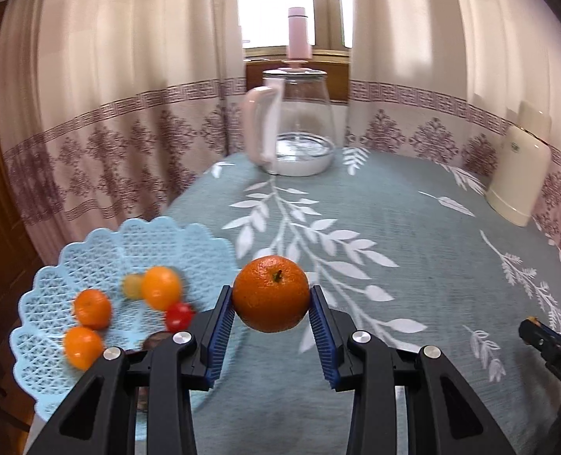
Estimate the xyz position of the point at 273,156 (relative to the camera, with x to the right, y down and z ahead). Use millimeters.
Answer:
(-11, -123, 403)

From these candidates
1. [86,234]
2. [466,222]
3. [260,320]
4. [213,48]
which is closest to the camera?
[260,320]

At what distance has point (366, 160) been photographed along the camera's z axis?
0.48 meters

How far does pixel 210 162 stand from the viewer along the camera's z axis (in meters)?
0.63

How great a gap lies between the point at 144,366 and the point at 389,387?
0.264ft

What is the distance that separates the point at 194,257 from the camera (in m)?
0.21

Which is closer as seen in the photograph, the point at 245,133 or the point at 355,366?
the point at 355,366

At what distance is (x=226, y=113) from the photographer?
58.0cm

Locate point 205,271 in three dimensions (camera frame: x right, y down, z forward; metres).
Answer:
(-0.067, 0.039, 0.207)

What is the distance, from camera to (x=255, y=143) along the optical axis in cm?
36.5

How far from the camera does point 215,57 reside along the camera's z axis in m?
0.47

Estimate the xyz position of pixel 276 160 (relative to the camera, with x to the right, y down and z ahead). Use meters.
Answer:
(-0.007, -0.117, 0.411)

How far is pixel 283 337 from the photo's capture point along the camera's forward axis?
184mm

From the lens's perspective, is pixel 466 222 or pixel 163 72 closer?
pixel 466 222

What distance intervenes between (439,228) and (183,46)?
68.7 centimetres

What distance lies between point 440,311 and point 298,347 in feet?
0.49

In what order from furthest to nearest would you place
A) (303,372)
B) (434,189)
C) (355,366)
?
(434,189)
(303,372)
(355,366)

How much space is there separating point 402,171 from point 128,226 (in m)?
0.48

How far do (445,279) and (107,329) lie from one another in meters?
0.36

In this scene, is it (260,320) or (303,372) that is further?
(303,372)

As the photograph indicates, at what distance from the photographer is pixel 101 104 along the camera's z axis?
501 mm

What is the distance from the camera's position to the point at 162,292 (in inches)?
7.12

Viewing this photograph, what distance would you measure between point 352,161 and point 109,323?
0.49m
